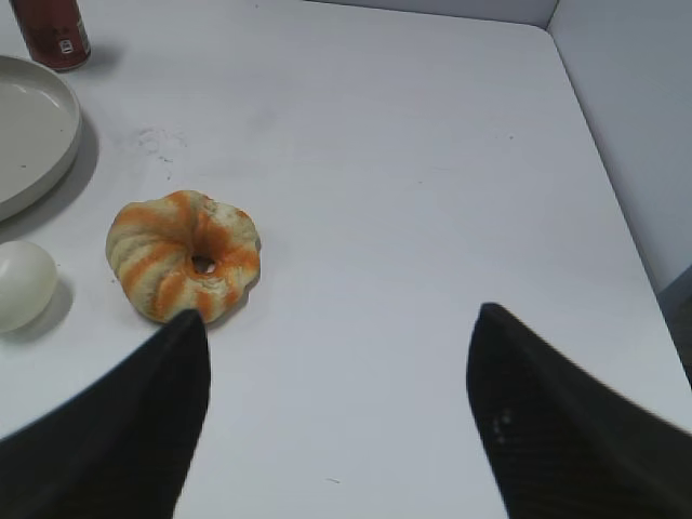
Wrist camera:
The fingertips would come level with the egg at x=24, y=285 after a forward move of 204 millimetres.
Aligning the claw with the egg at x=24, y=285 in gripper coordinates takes 200 millimetres left and 95 millimetres down.
